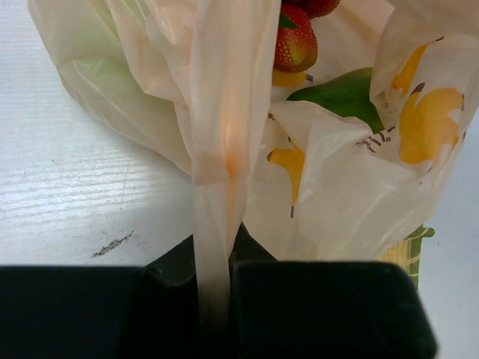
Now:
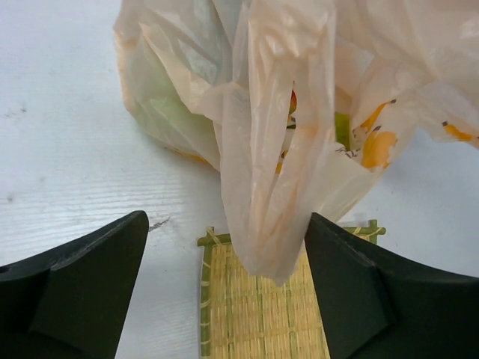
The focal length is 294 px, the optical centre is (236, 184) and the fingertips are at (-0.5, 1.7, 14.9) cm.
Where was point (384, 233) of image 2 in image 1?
[432, 235]
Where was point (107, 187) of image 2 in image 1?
[31, 190]
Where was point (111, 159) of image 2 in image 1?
[33, 145]
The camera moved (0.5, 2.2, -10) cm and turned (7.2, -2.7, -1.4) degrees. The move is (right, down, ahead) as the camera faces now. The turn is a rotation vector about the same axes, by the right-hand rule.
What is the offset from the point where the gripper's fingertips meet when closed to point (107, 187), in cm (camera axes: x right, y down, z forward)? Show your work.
Same point in image 1: (31, 190)
Lens distortion: small
With the camera's turn undone = (31, 190) rotated by (-7.2, 2.7, 1.4) degrees = (49, 222)
Disparity in x = 49 - 107 = -58 px
Pixels from centre = 49 - 236 = -187 px
Depth = (focal length * move right - pixels from centre * move ahead) / disparity = (294 * 0.5 - (-187) * (-10)) / (-58) = (147 - 1870) / (-58) = -1723 / (-58) = 29.7 cm
Right of the camera = (x - centre x) * depth / focal length = (107 - 236) * 29.7 / 294 = -13.0 cm
Down from the camera = (y - centre y) * depth / focal length = (187 - 184) * 29.7 / 294 = 0.3 cm
Offset = (right, down, depth) - fingertips = (-13.0, 0.3, 29.7) - (-0.5, 1.7, 14.9) = (-12.5, -1.4, 14.8) cm
Is that point where the fingertips would close? no
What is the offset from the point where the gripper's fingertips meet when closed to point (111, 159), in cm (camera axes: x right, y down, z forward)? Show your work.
Same point in image 1: (33, 145)
Lens distortion: small
With the camera's turn undone = (33, 145) rotated by (-7.2, 2.7, 1.4) degrees = (55, 178)
Disparity in x = 55 - 111 = -56 px
Pixels from centre = 55 - 236 = -181 px
Depth = (focal length * move right - pixels from centre * move ahead) / disparity = (294 * 0.5 - (-181) * (-10)) / (-56) = (147 - 1810) / (-56) = -1663 / (-56) = 29.7 cm
Right of the camera = (x - centre x) * depth / focal length = (111 - 236) * 29.7 / 294 = -12.6 cm
Down from the camera = (y - centre y) * depth / focal length = (159 - 184) * 29.7 / 294 = -2.5 cm
Offset = (right, down, depth) - fingertips = (-12.6, -2.5, 29.7) - (-0.5, 1.7, 14.9) = (-12.1, -4.2, 14.8) cm
Is that point where the fingertips would close? no
